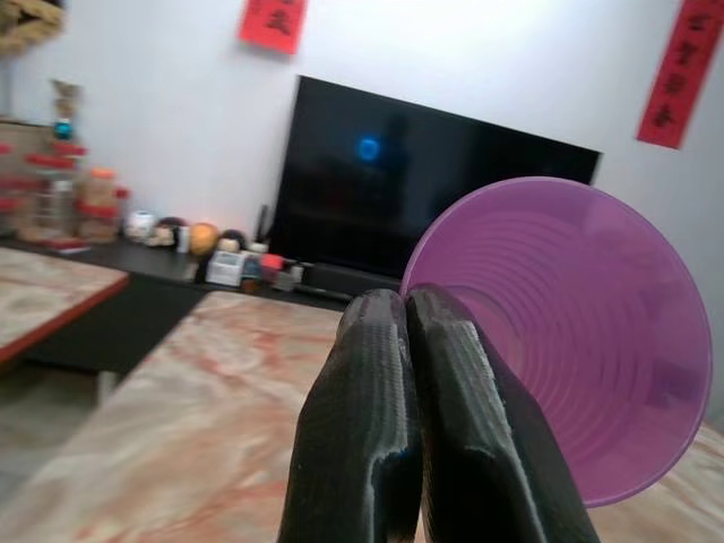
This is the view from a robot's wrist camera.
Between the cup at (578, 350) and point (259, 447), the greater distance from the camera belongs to point (259, 447).
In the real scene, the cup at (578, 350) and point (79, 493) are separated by 39.4 centimetres, point to point.
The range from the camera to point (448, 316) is 7.8 centimetres.
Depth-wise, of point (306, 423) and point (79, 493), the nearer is point (306, 423).
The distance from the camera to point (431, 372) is 6.8 centimetres.
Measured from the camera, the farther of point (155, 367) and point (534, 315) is point (155, 367).
